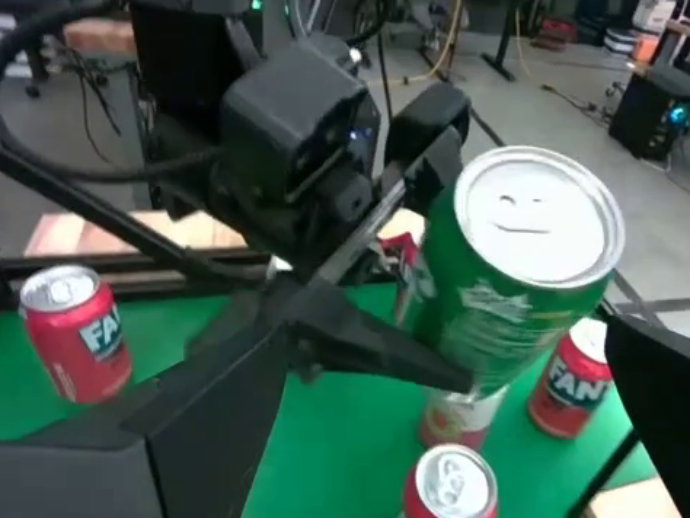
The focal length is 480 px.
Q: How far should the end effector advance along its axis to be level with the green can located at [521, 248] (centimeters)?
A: roughly 4.1 cm
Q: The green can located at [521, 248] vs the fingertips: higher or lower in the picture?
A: higher
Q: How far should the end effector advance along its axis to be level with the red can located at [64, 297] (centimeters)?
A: roughly 25.3 cm
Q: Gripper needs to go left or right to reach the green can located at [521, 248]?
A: right
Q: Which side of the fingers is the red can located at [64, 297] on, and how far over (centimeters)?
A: 29.8 cm to the left
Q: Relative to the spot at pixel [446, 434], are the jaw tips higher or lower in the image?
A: higher
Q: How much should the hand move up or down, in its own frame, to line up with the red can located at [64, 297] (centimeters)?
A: 10.9 cm down
